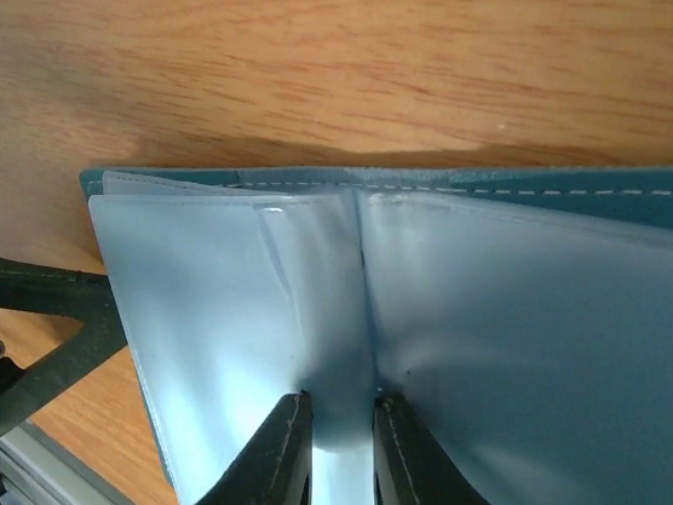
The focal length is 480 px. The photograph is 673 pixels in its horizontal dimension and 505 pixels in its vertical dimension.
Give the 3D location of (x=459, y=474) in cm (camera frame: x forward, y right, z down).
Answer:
(6.2, 1.6, 2.9)

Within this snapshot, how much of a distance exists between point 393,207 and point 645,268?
0.114 feet

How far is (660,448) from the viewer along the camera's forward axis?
0.064 meters

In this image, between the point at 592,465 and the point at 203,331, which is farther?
the point at 203,331

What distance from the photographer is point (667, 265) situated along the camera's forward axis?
5.7 centimetres

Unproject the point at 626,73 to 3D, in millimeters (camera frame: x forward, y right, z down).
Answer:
(56, 35, -21)

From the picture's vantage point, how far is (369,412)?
0.294ft

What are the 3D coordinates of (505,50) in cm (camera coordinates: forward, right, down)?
(6.2, 2.2, -2.7)

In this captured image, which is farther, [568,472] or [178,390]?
[178,390]

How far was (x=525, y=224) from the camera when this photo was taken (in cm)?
6.5

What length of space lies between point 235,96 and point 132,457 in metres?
0.151

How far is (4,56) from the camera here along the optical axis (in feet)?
0.416

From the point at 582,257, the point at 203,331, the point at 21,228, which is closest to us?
the point at 582,257

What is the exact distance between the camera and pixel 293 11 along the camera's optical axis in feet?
0.250

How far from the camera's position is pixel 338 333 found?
0.084 meters

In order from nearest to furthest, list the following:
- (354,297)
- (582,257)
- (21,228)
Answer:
(582,257) < (354,297) < (21,228)

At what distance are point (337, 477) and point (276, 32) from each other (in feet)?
0.280

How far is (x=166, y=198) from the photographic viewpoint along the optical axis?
0.306 feet

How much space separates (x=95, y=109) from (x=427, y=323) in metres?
0.094

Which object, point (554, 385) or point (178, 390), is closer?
point (554, 385)

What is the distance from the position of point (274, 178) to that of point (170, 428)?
0.077 metres

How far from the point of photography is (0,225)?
16.7cm

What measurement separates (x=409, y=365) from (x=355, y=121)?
0.138 feet
